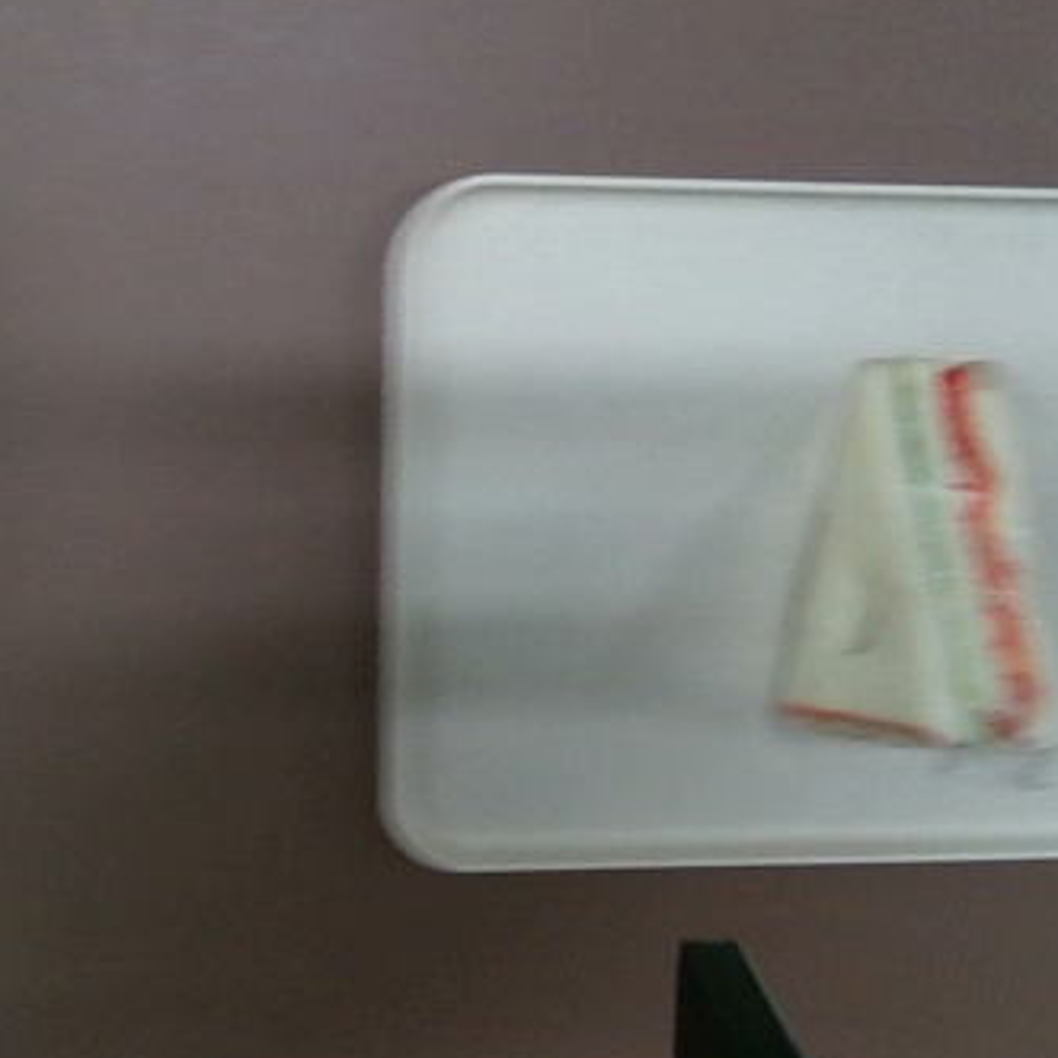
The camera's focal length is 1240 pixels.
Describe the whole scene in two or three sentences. A white tray with rounded corners lies on a plain brownish surface and runs off the right side of the photo. A triangular sandwich with pale green and red filling rests on it. A dark gripper tip shows at the bottom edge, and the picture is slightly blurry.
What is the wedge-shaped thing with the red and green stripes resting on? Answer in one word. Tray
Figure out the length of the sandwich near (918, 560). 13.8 cm
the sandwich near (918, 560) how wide 7.6 cm
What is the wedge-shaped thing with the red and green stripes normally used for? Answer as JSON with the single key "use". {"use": "eating"}
